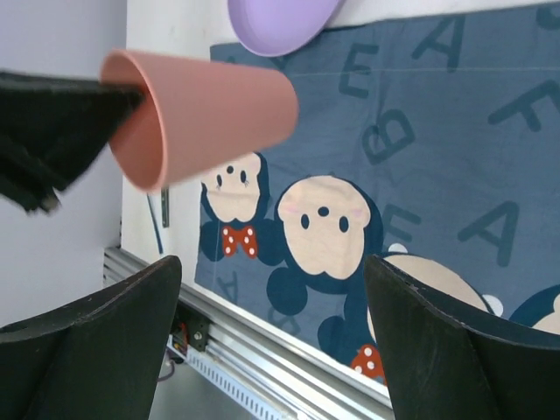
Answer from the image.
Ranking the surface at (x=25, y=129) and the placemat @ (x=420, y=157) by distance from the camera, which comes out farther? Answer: The placemat @ (x=420, y=157).
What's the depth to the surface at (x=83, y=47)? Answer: 71.5 cm.
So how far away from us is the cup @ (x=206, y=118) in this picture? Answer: 20.7 cm.
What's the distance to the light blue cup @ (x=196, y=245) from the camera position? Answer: No light blue cup in this image.
